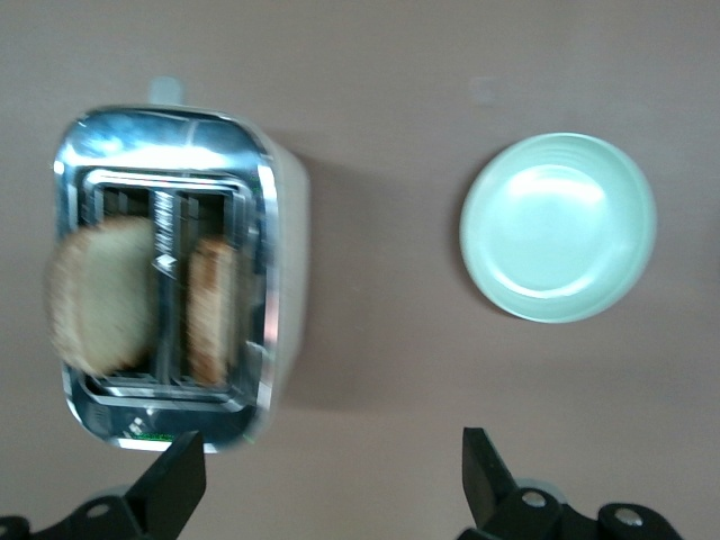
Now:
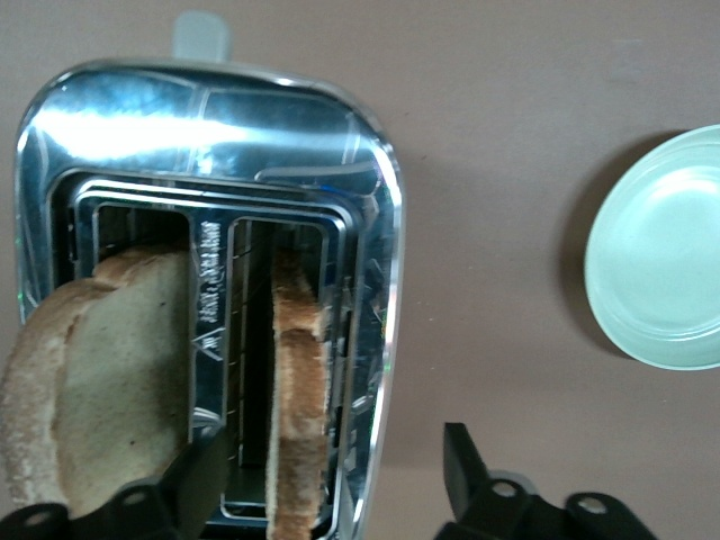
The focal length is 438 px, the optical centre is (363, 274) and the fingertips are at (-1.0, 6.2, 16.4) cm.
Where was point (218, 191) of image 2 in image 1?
[169, 176]
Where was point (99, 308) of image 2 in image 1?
[100, 239]
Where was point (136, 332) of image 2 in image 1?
[120, 259]
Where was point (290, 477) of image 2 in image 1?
[202, 325]
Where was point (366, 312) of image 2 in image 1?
[258, 248]
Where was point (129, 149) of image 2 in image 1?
[118, 153]
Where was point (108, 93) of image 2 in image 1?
[106, 123]
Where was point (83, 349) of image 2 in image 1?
[91, 258]
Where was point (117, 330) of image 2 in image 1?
[109, 254]
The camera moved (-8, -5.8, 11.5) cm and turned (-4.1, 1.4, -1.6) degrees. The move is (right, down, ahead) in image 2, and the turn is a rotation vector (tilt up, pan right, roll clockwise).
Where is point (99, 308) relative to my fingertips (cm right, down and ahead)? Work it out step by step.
In image 1: (100, 239)
Lens distortion: small
With the camera's turn undone = (100, 239) rotated by (4.1, -1.4, 1.6) degrees = (84, 199)
Parallax in y = 199 - 308 = -109 px
Pixels from centre = 199 - 274 = -75 px
Depth = (focal length · move down - pixels from centre · move ahead) / parallax = (438 · (-5.8) - (-75) · 11.5) / (-109) = (-2540.4 - (-862.5)) / (-109) = -1677.9 / (-109) = 15.4 cm
Right of the camera = (x - centre x) · depth / focal length = (99 - 363) · 15.4 / 438 = -9.3 cm
Down from the camera = (y - centre y) · depth / focal length = (308 - 274) · 15.4 / 438 = 1.2 cm
From the fingertips = (right, down, depth) - fingertips = (-9.3, 1.2, 15.4) - (-1.0, 6.2, 16.4) = (-8.3, -5.0, -1.0) cm
Between the fingers? no
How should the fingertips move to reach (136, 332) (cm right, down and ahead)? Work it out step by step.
In image 1: (120, 259)
Lens distortion: small
With the camera's turn undone = (120, 259) rotated by (4.1, -1.4, 1.6) degrees = (105, 220)
Parallax in y = 220 - 332 = -112 px
Pixels from centre = 220 - 274 = -54 px
Depth = (focal length · move down - pixels from centre · move ahead) / parallax = (438 · (-5.8) - (-54) · 11.5) / (-112) = (-2540.4 - (-621)) / (-112) = -1919.4 / (-112) = 17.1 cm
Right of the camera = (x - centre x) · depth / focal length = (136 - 363) · 17.1 / 438 = -8.9 cm
Down from the camera = (y - centre y) · depth / focal length = (332 - 274) · 17.1 / 438 = 2.3 cm
From the fingertips = (right, down, depth) - fingertips = (-8.9, 2.3, 17.1) - (-1.0, 6.2, 16.4) = (-7.9, -3.9, 0.7) cm
Between the fingers? no
